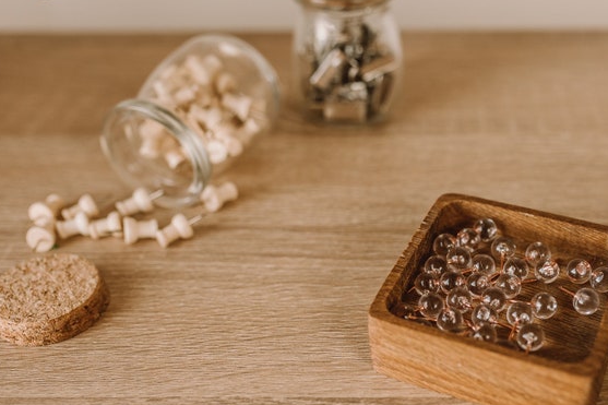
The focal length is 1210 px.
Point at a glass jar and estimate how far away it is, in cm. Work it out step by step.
Location: (192, 117)
Endpoints: (122, 180), (262, 56)
Span in the image = sqrt((262 - 122)^2 + (180 - 56)^2) = 187 px
Physical span ≈ 9.4 cm
Distance = focal length * physical span / span in the image = 1210 * 9.4 / 187 = 60.8 cm
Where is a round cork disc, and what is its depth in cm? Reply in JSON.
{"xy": [47, 299], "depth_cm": 52.2}
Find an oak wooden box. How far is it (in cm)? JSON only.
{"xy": [498, 365], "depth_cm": 46.7}
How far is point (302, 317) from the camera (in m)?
0.531
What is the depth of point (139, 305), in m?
0.538
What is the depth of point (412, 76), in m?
0.716
